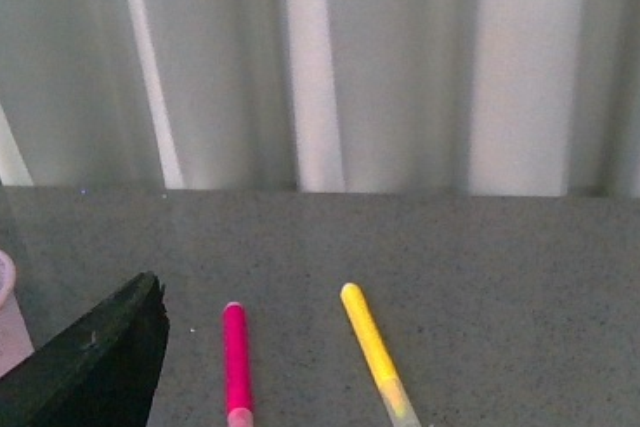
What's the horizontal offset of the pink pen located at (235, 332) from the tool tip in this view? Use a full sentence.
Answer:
The side-to-side move that centers the gripper on the pink pen located at (235, 332) is 110 millimeters to the left.
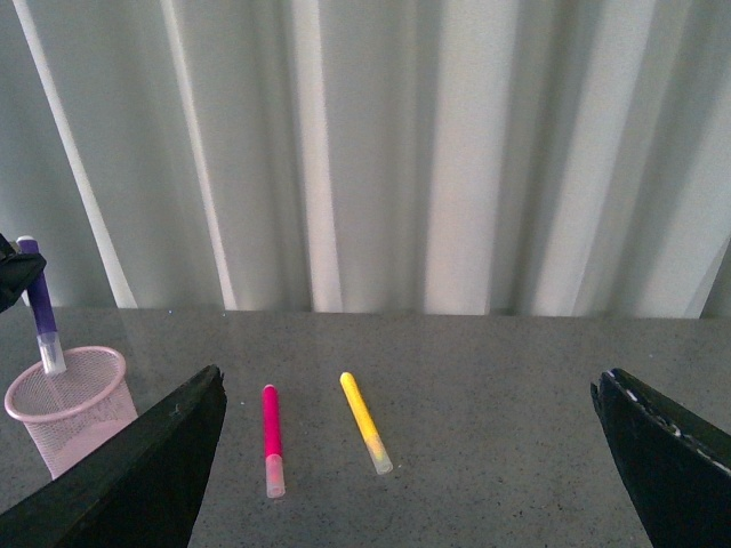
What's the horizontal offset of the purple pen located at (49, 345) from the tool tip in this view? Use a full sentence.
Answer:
The side-to-side move that centers the gripper on the purple pen located at (49, 345) is 280 millimeters to the left.
